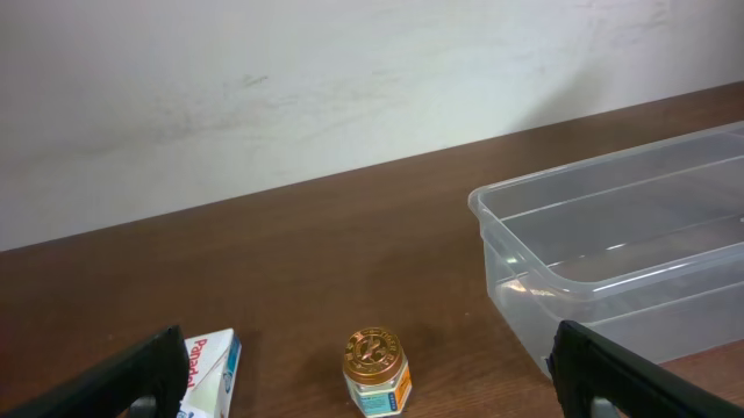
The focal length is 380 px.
**Question:** Estimate the distance from the camera to the container near (376, 361). Use cm.
**Answer:** 23.6

**Question:** Which way, up or down in the wrist camera picture, should the jaws move so they point straight at the container near (376, 361)?
**Answer:** down

**Question:** how far left-right is the container near (376, 361) relative to the hand
Use cm.
**Answer:** right: 0.2

